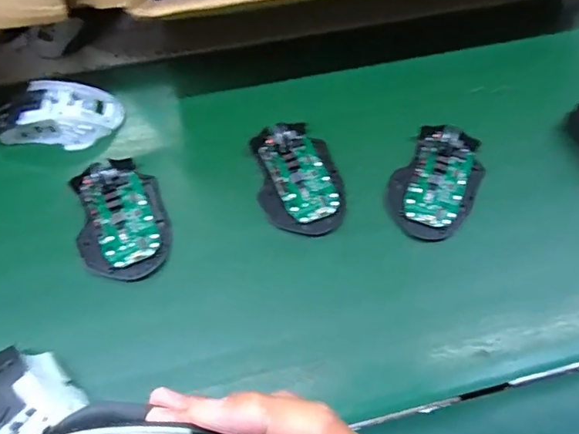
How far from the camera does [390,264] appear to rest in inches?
16.50

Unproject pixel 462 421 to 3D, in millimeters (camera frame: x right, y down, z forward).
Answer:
(130, 153, 355)

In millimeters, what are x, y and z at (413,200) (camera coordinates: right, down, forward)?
(110, -14, 427)

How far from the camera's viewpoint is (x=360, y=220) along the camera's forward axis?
43.1 cm

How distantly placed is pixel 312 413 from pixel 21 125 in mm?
416

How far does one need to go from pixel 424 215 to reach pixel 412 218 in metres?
0.01

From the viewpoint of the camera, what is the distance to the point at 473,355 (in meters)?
0.38

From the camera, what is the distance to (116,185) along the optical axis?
44.3cm

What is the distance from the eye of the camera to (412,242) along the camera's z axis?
420 millimetres

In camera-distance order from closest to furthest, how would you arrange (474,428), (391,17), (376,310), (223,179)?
(474,428)
(376,310)
(223,179)
(391,17)

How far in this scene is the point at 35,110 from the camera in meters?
0.47

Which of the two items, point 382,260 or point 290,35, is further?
point 290,35

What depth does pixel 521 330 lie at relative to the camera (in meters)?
0.39

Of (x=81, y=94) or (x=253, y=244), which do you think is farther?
(x=81, y=94)

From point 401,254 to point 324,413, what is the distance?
10.43 inches

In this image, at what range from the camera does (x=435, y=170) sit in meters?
0.44

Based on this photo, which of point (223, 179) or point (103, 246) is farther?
point (223, 179)

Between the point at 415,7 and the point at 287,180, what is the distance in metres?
0.29

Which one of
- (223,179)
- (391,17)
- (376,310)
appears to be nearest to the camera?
(376,310)

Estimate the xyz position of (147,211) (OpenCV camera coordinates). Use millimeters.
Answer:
(-122, -4, 439)

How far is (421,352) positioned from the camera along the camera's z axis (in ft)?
1.29

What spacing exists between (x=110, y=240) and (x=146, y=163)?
0.08m

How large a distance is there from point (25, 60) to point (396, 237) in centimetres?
42.4
